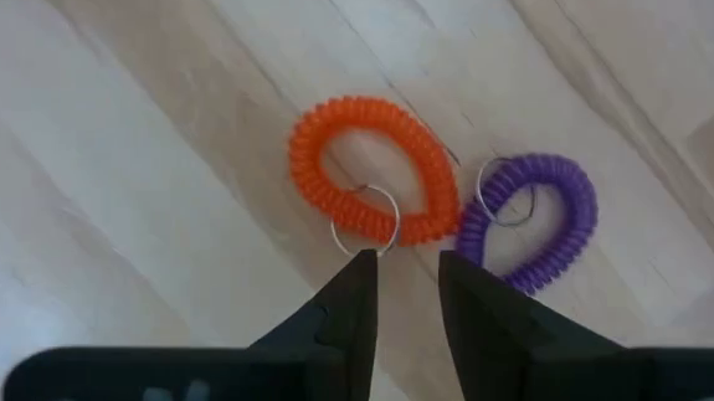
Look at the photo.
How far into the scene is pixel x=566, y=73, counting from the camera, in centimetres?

13.0

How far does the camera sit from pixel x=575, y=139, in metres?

0.133

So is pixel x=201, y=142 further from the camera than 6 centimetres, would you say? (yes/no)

Yes

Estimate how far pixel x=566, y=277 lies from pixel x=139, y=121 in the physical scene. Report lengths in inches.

6.1

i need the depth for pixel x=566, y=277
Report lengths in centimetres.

13.9

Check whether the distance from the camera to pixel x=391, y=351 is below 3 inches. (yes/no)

No

